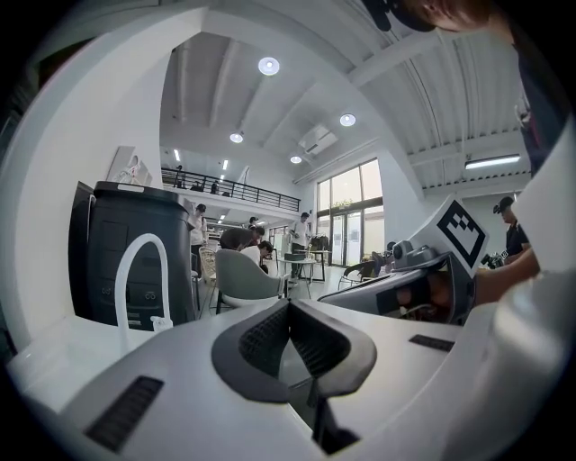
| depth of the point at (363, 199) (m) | 4.67 |
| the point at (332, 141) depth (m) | 4.76 |
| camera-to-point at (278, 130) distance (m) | 4.67 |
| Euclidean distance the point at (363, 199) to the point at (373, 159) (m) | 1.58 |
